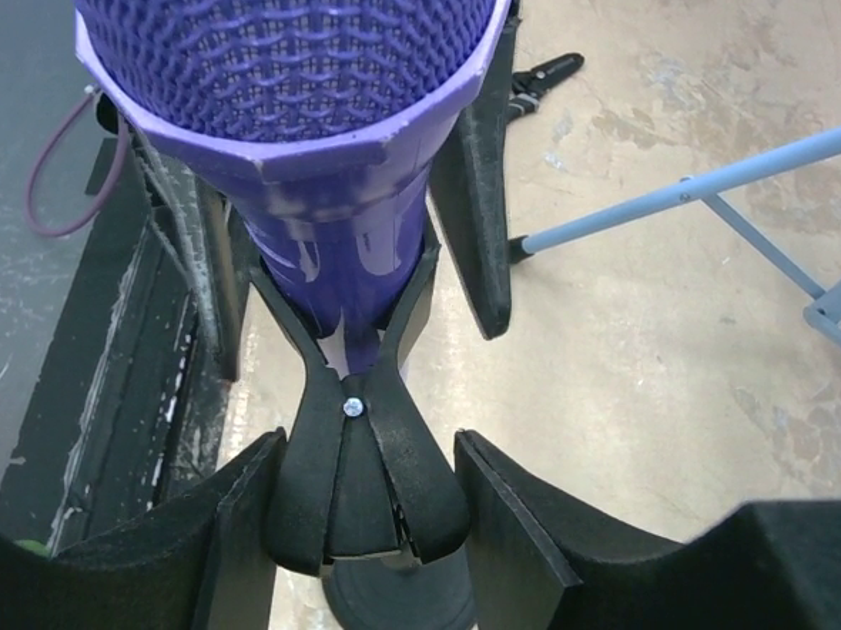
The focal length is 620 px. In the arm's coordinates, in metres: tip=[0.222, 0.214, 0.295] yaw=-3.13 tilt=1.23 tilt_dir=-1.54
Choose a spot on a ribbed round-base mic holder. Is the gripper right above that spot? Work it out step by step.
Ribbed round-base mic holder: pixel (392, 593)
Spot straight below the gripper: (370, 447)
Offset right in the picture ≈ -0.007 m, after correcting for the viewing angle (in raw pixels, the point is right of the landing spot)
Offset up in the picture ≈ -0.020 m
Picture right, in the arm's axes = (cos(yaw), sin(yaw)) = (cos(-3.13), sin(-3.13)) = (-1.000, -0.012)
Picture up, in the arm's axes = (-sin(yaw), cos(yaw)) = (0.012, -1.000)
Move = offset right × picture right + offset up × picture up = -0.007 × (-1.000, -0.012) + (-0.020) × (0.012, -1.000) = (0.007, 0.020) m
New position = tip + move = (0.222, 0.214) + (0.007, 0.020) = (0.229, 0.234) m
Distance to move = √(0.007² + 0.020²) = 0.021 m
Lined up (within 0.02 m)? 0.021 ≥ 0.02, so no
